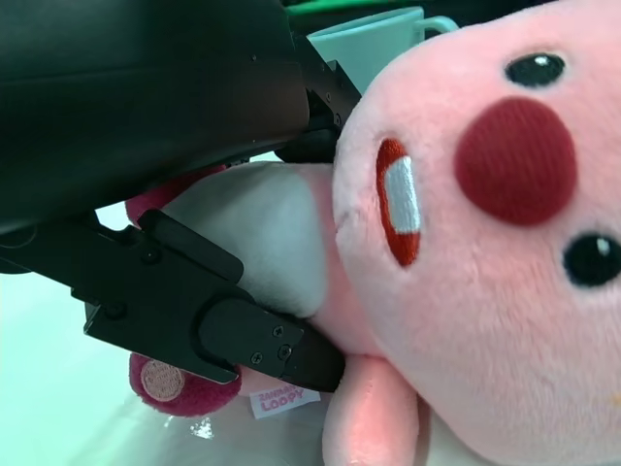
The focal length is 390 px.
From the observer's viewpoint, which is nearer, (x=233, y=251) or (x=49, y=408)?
(x=233, y=251)

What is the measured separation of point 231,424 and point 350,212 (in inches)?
3.67

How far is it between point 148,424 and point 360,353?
0.089m

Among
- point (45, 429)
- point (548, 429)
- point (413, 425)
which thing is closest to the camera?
point (548, 429)

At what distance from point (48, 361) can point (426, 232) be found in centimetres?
18.9

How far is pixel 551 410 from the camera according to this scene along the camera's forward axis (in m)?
0.068

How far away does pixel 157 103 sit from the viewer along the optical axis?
63mm

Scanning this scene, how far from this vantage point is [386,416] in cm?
9.1

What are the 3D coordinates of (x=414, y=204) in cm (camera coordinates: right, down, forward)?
(1.9, -0.6, 7.4)

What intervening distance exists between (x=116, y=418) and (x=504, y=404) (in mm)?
135

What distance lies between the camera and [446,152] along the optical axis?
71 mm

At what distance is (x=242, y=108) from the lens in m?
0.075

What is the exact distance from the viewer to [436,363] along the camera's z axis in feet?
0.258

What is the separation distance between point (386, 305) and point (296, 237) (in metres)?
0.026

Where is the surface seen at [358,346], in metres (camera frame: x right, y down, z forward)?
(0.011, 0.029, 0.099)

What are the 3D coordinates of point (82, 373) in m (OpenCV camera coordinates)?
(-0.102, 0.061, 0.166)

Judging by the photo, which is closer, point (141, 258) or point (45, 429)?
point (141, 258)

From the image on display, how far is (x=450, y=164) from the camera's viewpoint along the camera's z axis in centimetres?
7.1

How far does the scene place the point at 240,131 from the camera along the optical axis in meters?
0.075

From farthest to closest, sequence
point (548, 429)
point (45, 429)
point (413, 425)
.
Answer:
point (45, 429) > point (413, 425) > point (548, 429)

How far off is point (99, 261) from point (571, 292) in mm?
85

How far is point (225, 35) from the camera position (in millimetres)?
71

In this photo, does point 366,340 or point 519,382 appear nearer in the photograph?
point 519,382
